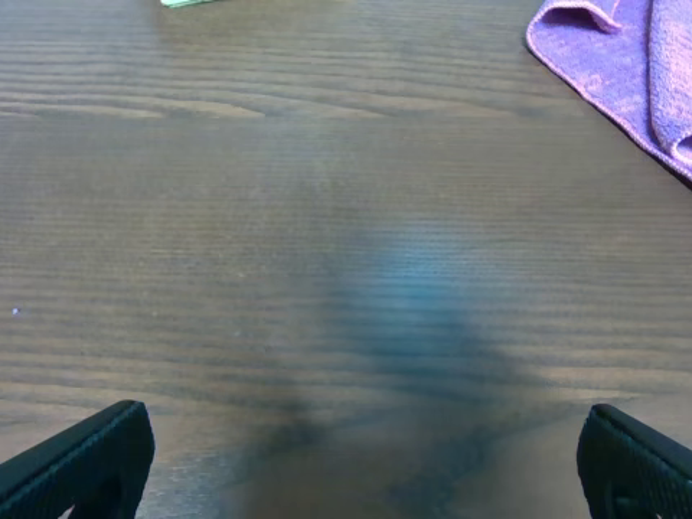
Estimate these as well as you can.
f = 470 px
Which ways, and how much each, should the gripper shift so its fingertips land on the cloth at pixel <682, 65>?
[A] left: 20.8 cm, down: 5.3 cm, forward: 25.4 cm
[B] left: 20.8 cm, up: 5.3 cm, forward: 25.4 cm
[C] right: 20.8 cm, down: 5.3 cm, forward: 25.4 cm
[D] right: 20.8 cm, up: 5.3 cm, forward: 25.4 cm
D
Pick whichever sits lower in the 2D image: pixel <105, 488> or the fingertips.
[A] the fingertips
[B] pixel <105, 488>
B
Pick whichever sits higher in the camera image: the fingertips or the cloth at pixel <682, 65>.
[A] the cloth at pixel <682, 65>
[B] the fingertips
A
